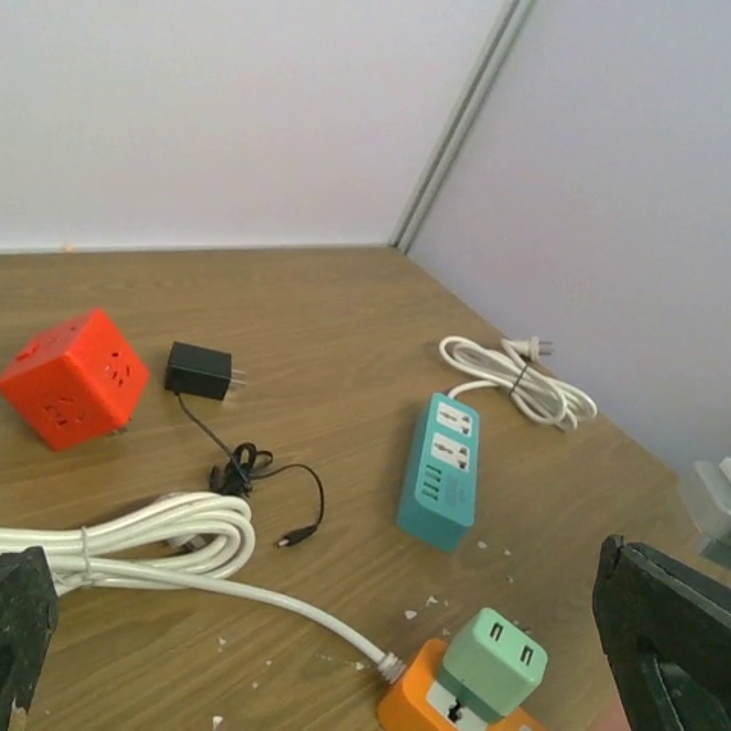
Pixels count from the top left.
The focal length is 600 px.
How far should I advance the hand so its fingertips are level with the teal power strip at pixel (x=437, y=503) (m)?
That'd be 0.284 m.
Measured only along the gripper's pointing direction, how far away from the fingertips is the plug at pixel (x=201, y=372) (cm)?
About 34.8 cm along the axis.
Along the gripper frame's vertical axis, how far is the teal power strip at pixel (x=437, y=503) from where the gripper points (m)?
The TCP, moving up or down in the gripper frame to center on the teal power strip at pixel (x=437, y=503), needs to go 0.204 m down.
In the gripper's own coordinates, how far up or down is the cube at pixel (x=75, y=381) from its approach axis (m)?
The up/down offset of the cube at pixel (x=75, y=381) from the tool axis, in the gripper's own frame, is 0.084 m down.
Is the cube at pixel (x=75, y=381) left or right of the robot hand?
Left, no doubt.
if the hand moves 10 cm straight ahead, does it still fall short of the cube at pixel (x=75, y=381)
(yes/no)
yes
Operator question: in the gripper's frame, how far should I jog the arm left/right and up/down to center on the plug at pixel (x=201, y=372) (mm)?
The alignment correction needed for the plug at pixel (x=201, y=372) in the tool frame is 92 mm left and 129 mm down.
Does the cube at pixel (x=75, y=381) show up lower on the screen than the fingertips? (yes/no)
No.
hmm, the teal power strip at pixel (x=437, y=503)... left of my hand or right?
Hmm, right.
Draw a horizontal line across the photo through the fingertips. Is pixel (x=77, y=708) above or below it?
Pixel (x=77, y=708) appears below the fingertips in the photo.
